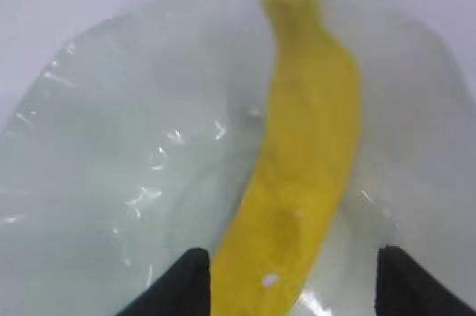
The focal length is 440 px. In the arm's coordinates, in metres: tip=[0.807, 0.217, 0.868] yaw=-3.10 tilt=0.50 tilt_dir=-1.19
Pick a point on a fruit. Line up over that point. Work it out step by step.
Fruit: pixel (298, 195)
Where the gripper would land: (317, 254)
Gap right in the image ~ -0.007 m
Gap up in the image ~ 0.023 m
Image right, in the arm's axes = (cos(yaw), sin(yaw)) = (cos(-3.10), sin(-3.10)) = (-0.999, -0.042)
Image up, in the arm's axes = (-sin(yaw), cos(yaw)) = (0.042, -0.999)
Move = gap right * image right + gap up * image up = -0.007 * (-0.999, -0.042) + 0.023 * (0.042, -0.999) = (0.008, -0.023) m
Target = tip + move = (0.807, 0.217) + (0.008, -0.023) = (0.815, 0.194) m
Distance to move = sqrt(0.008**2 + (-0.023)**2) = 0.024 m
Lined up before moving (within 0.02 m)? 0.024 >= 0.02, so no
